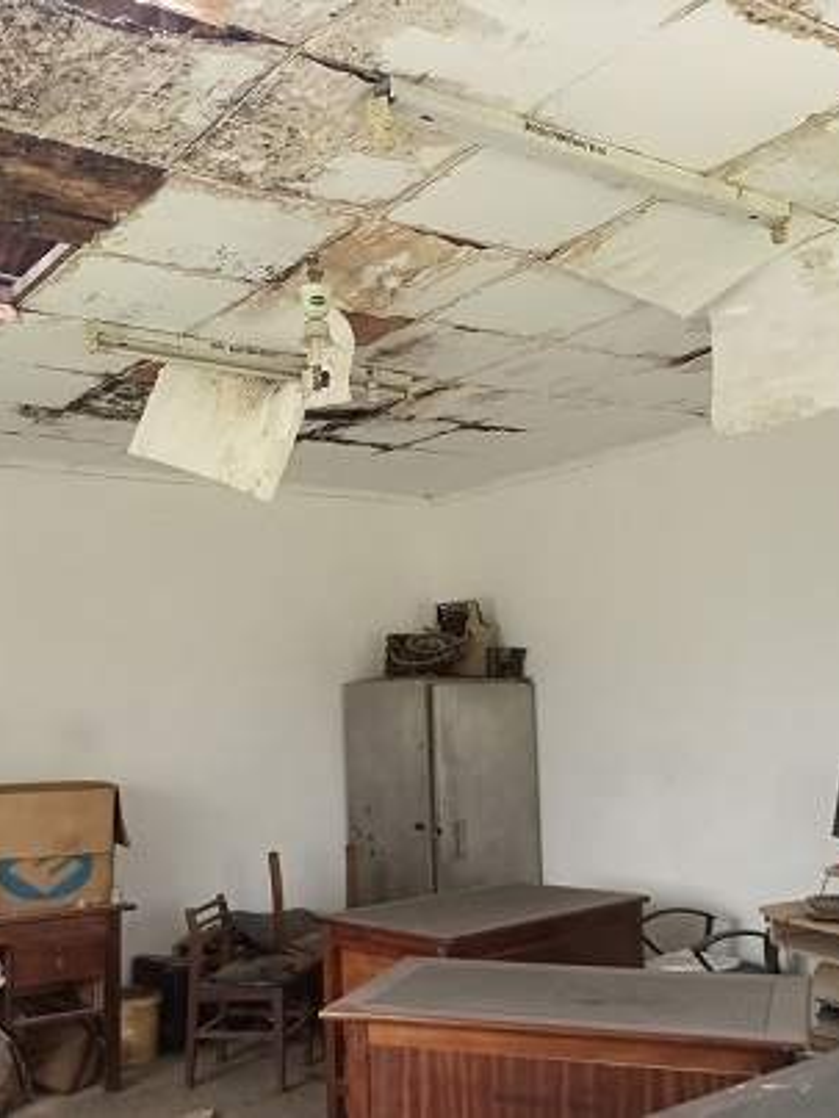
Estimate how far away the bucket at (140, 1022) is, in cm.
525.8
